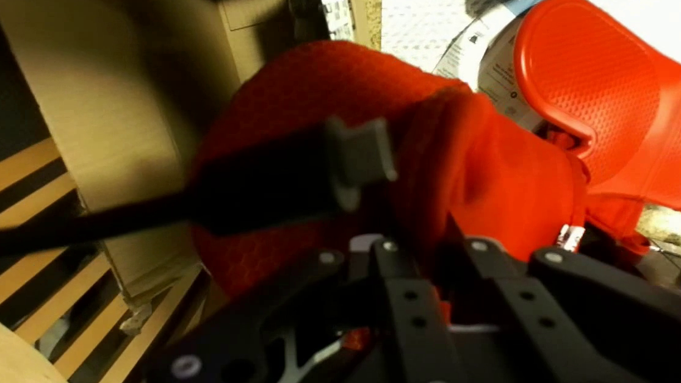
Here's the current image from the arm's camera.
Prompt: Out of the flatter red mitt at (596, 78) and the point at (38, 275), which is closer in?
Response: The flatter red mitt at (596, 78).

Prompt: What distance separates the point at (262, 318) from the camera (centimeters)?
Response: 9.7 centimeters.

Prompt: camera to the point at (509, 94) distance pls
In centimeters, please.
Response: 45.6 centimeters.

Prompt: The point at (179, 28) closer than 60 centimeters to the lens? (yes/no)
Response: Yes.

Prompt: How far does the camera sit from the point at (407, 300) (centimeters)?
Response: 9.7 centimeters.

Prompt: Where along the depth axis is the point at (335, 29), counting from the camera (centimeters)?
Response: 24.6 centimeters.

